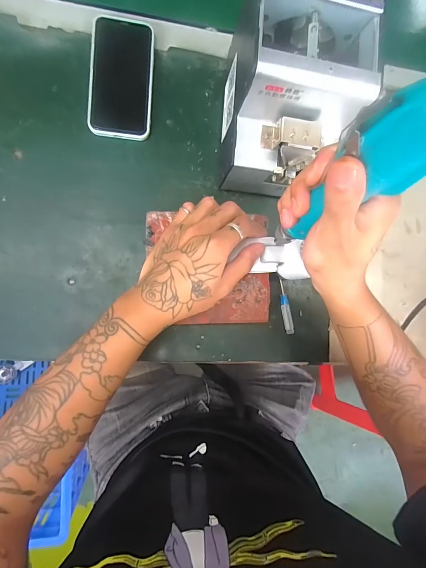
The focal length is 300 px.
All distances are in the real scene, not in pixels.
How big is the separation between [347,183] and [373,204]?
0.153ft

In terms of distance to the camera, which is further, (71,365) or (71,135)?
(71,135)

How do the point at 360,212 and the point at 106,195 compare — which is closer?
the point at 360,212

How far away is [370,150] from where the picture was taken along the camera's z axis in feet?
0.577

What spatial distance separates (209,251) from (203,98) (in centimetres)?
24.8

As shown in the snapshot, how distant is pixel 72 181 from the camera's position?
0.373 metres

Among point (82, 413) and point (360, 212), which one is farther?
point (82, 413)

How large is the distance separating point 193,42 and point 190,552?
562 millimetres

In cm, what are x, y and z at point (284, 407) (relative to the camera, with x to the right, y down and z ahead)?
(12.7, 21.8, 53.6)

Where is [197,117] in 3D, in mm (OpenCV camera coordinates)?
(-21, -220, 398)

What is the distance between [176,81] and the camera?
1.290ft

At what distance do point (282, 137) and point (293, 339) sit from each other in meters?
0.247

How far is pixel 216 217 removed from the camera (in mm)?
302

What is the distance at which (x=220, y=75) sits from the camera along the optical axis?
1.324 feet

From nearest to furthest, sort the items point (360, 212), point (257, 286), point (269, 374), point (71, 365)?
point (360, 212)
point (71, 365)
point (257, 286)
point (269, 374)

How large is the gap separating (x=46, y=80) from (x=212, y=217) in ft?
0.918

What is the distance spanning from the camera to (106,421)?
0.495m

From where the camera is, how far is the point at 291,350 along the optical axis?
40.5cm

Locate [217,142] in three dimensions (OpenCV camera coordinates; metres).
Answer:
(0.007, -0.189, 0.402)

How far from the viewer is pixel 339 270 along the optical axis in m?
0.250

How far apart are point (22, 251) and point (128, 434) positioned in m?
0.323

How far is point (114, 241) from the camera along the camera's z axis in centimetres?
37.5

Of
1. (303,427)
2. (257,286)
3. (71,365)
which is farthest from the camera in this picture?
(303,427)
